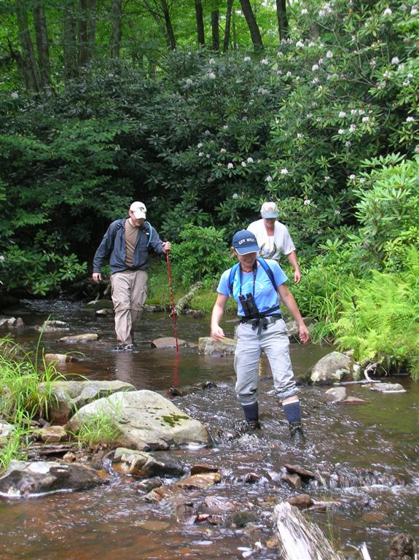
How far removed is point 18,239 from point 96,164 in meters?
2.74

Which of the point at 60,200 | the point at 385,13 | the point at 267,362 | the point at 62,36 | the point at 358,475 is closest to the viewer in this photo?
the point at 358,475

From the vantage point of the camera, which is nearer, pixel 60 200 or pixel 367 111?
pixel 367 111

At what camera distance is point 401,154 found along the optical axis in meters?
14.2

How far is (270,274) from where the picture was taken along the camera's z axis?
595 centimetres

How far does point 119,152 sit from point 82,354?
960 centimetres

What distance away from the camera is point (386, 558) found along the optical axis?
3.73 meters

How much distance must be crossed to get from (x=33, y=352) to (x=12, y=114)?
8.47m

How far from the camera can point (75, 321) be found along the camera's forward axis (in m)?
13.5

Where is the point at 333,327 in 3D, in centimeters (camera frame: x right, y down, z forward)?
(179, 69, 961)

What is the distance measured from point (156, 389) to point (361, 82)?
8.72m

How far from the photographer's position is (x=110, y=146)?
17531 millimetres

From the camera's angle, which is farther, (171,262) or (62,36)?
(62,36)

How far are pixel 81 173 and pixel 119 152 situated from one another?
1611mm

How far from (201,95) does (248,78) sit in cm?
132

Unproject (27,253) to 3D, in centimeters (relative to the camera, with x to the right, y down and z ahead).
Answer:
(-410, -60, 1497)

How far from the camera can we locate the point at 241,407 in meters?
7.02

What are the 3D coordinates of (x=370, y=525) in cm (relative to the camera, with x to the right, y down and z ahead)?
(102, 155, 420)

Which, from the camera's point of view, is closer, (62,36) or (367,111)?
(367,111)

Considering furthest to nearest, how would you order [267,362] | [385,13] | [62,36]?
[62,36]
[385,13]
[267,362]

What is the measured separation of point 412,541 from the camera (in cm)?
370

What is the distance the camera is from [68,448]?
18.6ft

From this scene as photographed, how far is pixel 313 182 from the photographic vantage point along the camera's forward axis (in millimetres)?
14648
